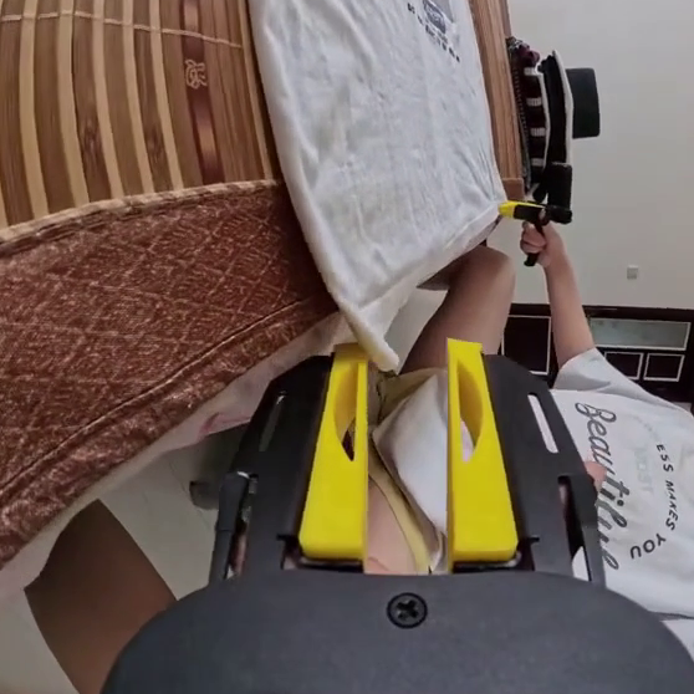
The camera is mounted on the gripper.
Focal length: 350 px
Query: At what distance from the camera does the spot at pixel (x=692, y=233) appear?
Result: approx. 1922 mm
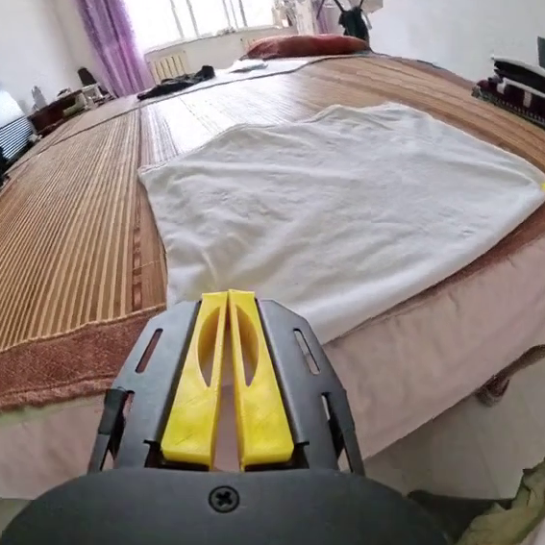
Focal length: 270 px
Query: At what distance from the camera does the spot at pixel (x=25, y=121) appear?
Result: approx. 1480 mm
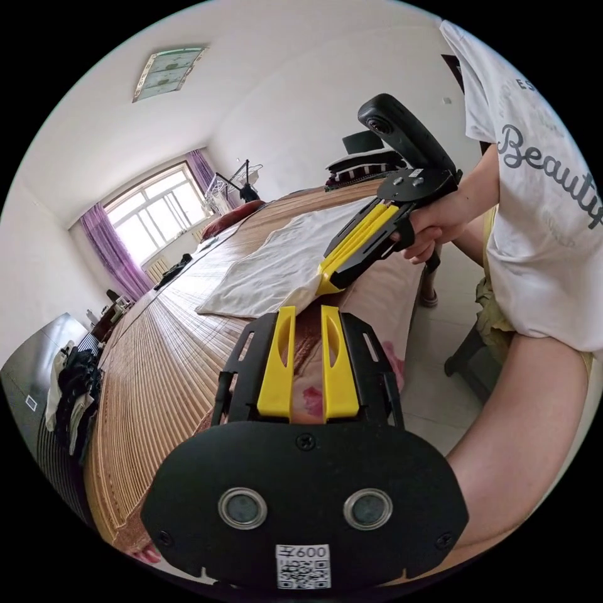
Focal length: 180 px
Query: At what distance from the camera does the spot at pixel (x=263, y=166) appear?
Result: approx. 3060 mm
